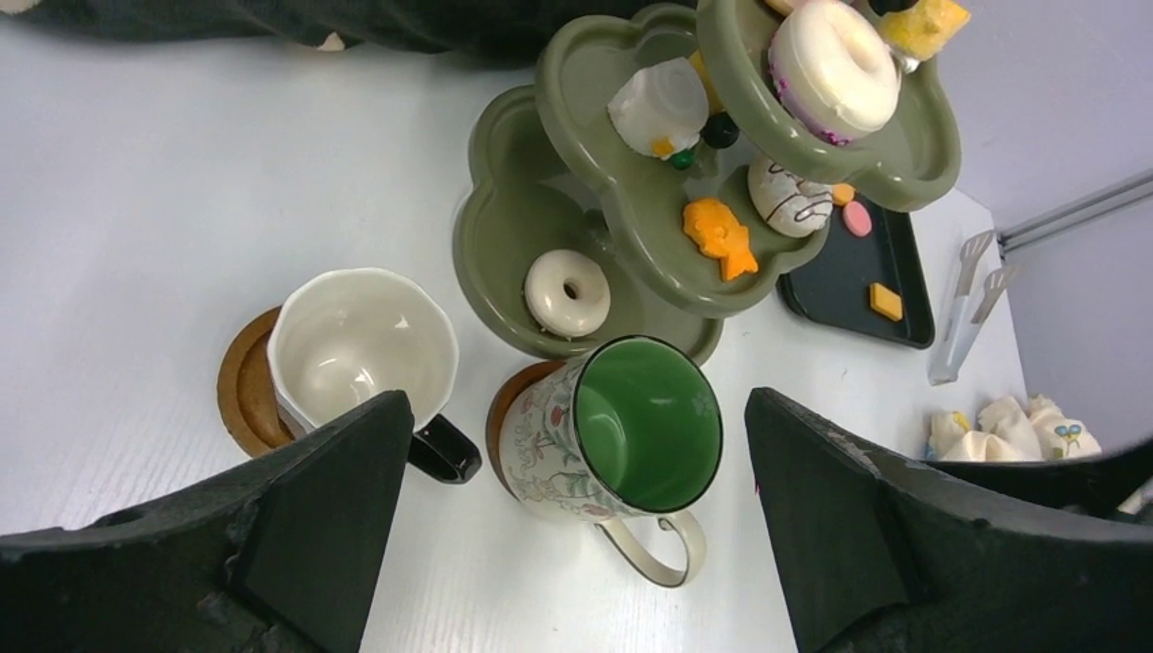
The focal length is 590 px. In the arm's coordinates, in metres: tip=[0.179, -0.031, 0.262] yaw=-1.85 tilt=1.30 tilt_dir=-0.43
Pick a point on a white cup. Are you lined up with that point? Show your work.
White cup: at (362, 340)
Where the gripper would land, going straight down: (383, 498)
Offset right in the image: about -0.030 m
Offset up in the image: about 0.085 m
Image right, in the arm's axes = (cos(yaw), sin(yaw)) = (cos(-1.85), sin(-1.85)) = (-0.276, -0.961)
Image up, in the arm's axes = (-sin(yaw), cos(yaw)) = (0.961, -0.276)
Move = offset right * image right + offset up * image up = -0.030 * (-0.276, -0.961) + 0.085 * (0.961, -0.276) = (0.090, 0.005) m
Goal = tip + move = (0.179, -0.031) + (0.090, 0.005) = (0.269, -0.026) m
Distance to move = sqrt(0.090^2 + 0.005^2) = 0.090 m
Lined up (within 0.02 m)? 0.090 >= 0.02, so no
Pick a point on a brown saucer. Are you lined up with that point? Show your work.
Brown saucer: at (246, 400)
Where the gripper would land, going straight down: (383, 498)
Offset right in the image: about -0.083 m
Offset up in the image: about 0.051 m
Image right, in the arm's axes = (cos(yaw), sin(yaw)) = (cos(-1.85), sin(-1.85)) = (-0.276, -0.961)
Image up, in the arm's axes = (-sin(yaw), cos(yaw)) = (0.961, -0.276)
Move = offset right * image right + offset up * image up = -0.083 * (-0.276, -0.961) + 0.051 * (0.961, -0.276) = (0.072, 0.066) m
Goal = tip + move = (0.179, -0.031) + (0.072, 0.066) = (0.251, 0.035) m
Distance to move = sqrt(0.072^2 + 0.066^2) = 0.098 m
Lined up (within 0.02 m)? 0.098 >= 0.02, so no
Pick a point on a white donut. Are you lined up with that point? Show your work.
White donut: at (566, 285)
Where the gripper would land, going straight down: (383, 498)
Offset right in the image: about 0.114 m
Offset up in the image: about 0.162 m
Image right, in the arm's axes = (cos(yaw), sin(yaw)) = (cos(-1.85), sin(-1.85)) = (-0.276, -0.961)
Image up, in the arm's axes = (-sin(yaw), cos(yaw)) = (0.961, -0.276)
Move = offset right * image right + offset up * image up = 0.114 * (-0.276, -0.961) + 0.162 * (0.961, -0.276) = (0.124, -0.154) m
Goal = tip + move = (0.179, -0.031) + (0.124, -0.154) = (0.303, -0.185) m
Distance to move = sqrt(0.124^2 + (-0.154)^2) = 0.198 m
Lined up (within 0.02 m)? 0.198 >= 0.02, so no
